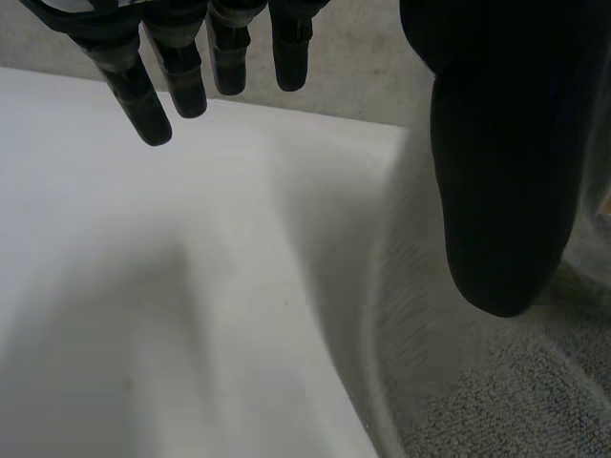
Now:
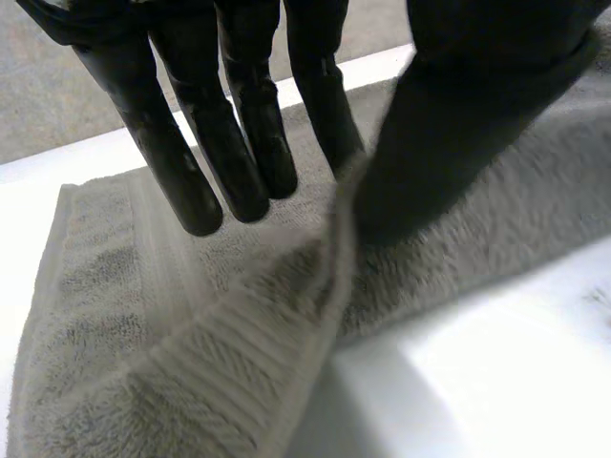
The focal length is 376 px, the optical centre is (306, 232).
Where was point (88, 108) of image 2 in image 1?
out of view
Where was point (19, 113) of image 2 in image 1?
out of view
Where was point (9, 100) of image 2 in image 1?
out of view
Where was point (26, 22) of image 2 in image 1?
out of view
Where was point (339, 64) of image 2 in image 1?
[273, 108]
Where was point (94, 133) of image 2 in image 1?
out of view
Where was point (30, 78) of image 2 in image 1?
out of view
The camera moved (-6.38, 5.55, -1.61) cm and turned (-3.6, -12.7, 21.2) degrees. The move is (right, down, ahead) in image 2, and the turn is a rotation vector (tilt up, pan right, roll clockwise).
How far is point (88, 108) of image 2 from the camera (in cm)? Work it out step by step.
Same point in image 1: out of view, so can't triangulate
Depth: about 61.6 cm
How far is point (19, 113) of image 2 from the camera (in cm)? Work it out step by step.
Same point in image 1: out of view, so can't triangulate
Depth: about 58.4 cm
